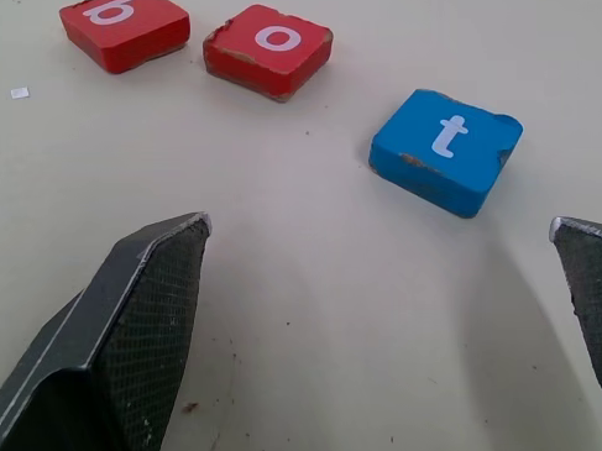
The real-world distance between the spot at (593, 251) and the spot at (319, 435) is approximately 60 mm.
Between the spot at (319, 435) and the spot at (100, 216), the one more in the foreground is the spot at (319, 435).
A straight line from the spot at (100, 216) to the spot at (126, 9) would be 82 mm long.
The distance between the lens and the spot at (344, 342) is 105 mm.
